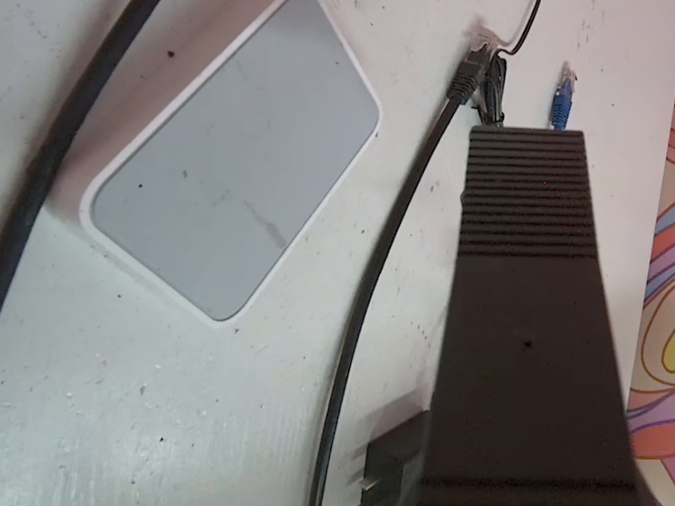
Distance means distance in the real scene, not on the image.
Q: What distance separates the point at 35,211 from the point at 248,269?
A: The segment joining the point at 35,211 and the point at 248,269 has a length of 62 mm.
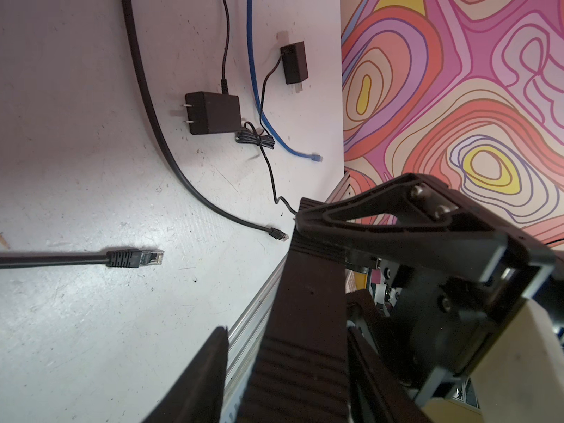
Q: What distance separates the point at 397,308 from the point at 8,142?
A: The segment joining the point at 397,308 and the point at 8,142 has a length of 248 mm.
